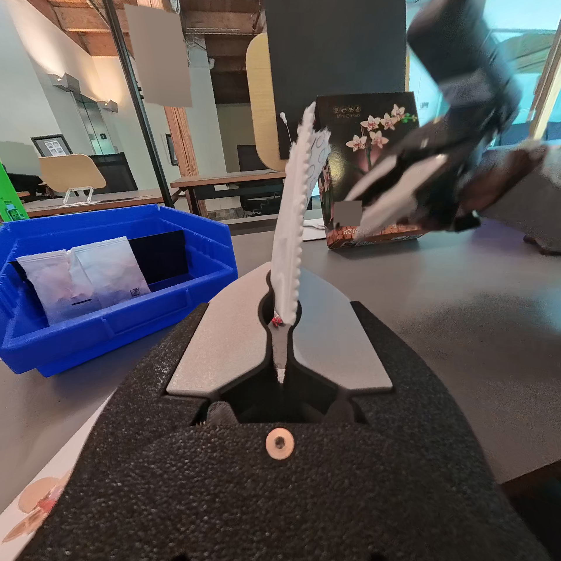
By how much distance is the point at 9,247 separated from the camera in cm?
29.8

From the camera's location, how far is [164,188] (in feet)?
4.890

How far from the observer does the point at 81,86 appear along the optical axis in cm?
429.4

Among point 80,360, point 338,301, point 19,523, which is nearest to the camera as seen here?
point 338,301

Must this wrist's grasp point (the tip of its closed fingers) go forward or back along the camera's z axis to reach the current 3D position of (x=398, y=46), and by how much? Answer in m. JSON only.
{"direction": "forward", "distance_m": 0.330}

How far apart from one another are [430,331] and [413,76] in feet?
20.079

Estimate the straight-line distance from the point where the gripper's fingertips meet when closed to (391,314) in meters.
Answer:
0.187

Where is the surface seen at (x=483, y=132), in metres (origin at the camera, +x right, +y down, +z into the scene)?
(0.161, -0.117, 0.186)

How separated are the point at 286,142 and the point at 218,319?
19.19 inches

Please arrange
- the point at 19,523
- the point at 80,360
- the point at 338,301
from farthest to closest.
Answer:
the point at 80,360, the point at 19,523, the point at 338,301

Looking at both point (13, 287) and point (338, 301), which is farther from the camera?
point (13, 287)

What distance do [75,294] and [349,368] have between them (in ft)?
1.076

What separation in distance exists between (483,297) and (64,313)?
0.499 meters

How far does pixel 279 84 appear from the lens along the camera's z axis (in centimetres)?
45.3

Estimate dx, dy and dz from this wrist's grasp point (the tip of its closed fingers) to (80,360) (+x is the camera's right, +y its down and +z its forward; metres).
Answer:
(-0.188, 0.084, 0.077)

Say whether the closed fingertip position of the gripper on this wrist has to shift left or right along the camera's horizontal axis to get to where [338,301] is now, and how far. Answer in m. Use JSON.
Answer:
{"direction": "right", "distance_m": 0.023}

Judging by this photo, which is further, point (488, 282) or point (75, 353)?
point (488, 282)

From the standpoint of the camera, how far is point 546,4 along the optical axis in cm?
383.9

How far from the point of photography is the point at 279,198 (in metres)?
2.021

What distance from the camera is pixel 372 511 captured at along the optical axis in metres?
0.041

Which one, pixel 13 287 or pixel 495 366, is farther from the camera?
pixel 13 287

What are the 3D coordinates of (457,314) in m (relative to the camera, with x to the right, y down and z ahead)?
(0.198, 0.038, 0.263)

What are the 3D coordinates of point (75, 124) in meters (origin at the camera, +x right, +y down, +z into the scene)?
(-3.491, -2.669, 4.015)

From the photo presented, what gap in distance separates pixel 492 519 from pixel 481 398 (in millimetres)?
178

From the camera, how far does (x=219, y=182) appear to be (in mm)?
1679

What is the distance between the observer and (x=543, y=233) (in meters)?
0.240

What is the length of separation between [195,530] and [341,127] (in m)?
0.506
